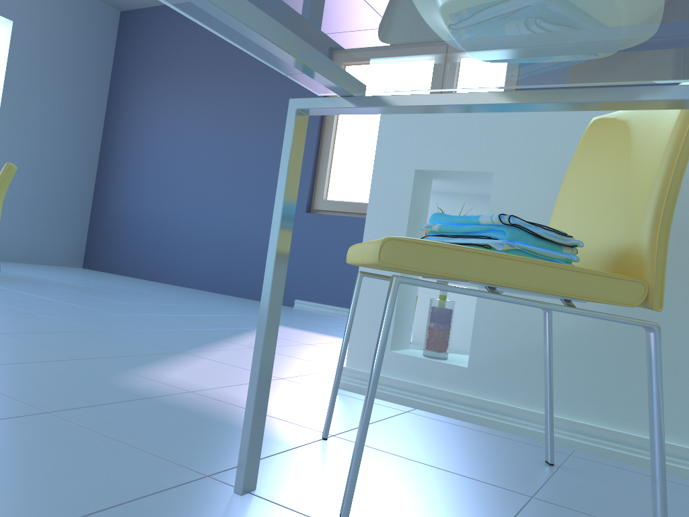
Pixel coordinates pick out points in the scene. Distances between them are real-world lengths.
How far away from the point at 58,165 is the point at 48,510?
5.31 meters

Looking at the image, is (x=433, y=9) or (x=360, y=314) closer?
(x=433, y=9)

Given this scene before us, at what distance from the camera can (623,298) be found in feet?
2.71

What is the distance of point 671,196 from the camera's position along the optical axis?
84 cm

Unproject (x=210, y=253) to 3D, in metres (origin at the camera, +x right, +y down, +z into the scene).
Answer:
(-1.10, -0.04, 4.89)

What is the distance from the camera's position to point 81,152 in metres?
5.57

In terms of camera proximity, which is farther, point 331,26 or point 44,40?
point 44,40

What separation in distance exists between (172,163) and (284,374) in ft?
12.8

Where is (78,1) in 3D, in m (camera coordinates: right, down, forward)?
(-2.40, -2.31, 5.38)

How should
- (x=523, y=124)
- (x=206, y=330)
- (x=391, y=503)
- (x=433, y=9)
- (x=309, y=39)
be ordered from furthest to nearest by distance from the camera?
(x=206, y=330), (x=523, y=124), (x=391, y=503), (x=309, y=39), (x=433, y=9)

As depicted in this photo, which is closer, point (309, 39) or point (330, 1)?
point (330, 1)

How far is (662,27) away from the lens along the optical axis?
0.53 meters

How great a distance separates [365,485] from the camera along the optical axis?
3.04 feet

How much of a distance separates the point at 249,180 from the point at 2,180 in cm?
174

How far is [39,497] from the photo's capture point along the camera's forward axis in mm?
728

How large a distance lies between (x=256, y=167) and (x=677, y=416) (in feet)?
12.8

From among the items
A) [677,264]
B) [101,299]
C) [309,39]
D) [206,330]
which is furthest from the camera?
[101,299]

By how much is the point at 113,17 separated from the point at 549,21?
238 inches

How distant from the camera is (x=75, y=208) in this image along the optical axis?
5.58m

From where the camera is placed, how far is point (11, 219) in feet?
16.6

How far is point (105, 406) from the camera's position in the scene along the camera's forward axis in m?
1.16

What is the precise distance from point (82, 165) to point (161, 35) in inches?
55.4

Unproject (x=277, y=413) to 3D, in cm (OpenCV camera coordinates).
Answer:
(-14, 33, 129)
